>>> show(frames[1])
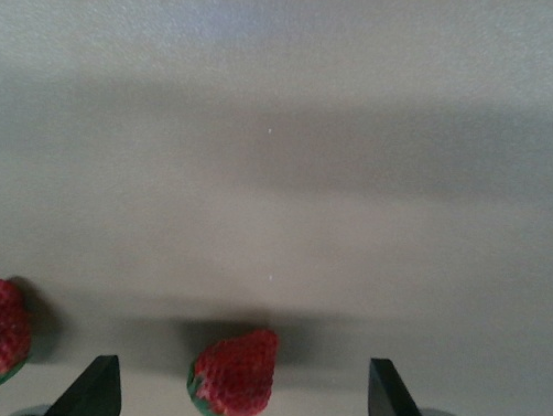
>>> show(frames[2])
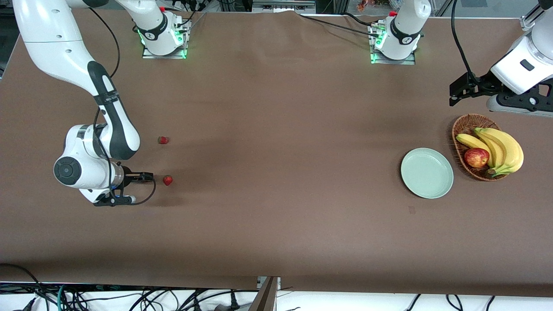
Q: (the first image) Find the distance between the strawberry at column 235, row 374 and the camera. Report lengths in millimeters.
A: 153 mm
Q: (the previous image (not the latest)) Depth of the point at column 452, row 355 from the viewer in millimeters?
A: 169 mm
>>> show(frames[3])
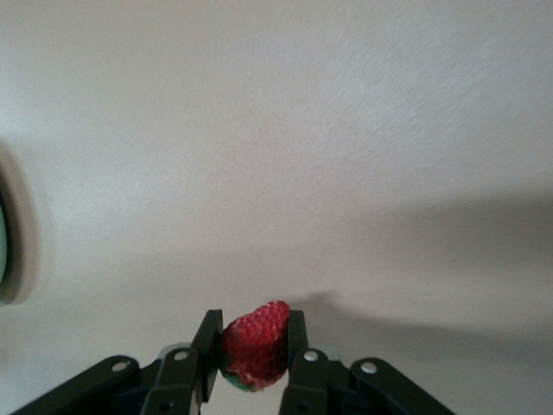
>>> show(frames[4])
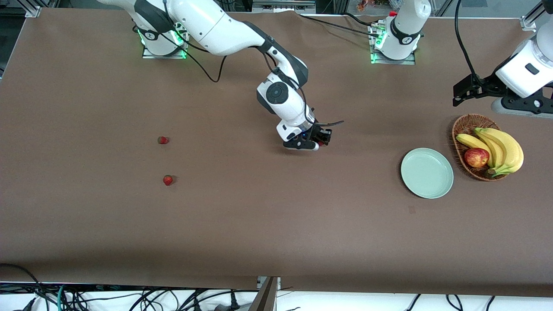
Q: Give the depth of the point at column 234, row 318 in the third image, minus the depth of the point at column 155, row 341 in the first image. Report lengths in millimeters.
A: 27 mm
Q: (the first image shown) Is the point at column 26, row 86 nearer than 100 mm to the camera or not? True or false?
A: False
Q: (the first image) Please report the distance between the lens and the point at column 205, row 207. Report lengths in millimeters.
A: 153 mm
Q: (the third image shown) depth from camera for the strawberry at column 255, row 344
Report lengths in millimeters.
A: 132 mm
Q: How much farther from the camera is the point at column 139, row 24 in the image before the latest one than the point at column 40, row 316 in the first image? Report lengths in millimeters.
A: 27 mm
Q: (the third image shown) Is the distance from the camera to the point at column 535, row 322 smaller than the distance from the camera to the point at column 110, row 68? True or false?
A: True
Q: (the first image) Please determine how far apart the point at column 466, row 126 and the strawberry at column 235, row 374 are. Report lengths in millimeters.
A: 118 mm
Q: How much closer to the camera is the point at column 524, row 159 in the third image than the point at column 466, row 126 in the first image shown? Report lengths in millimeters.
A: 25 mm
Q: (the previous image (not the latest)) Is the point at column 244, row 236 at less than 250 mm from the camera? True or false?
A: True
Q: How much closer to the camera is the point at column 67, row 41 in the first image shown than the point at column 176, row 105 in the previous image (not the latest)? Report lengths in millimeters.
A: 55 mm
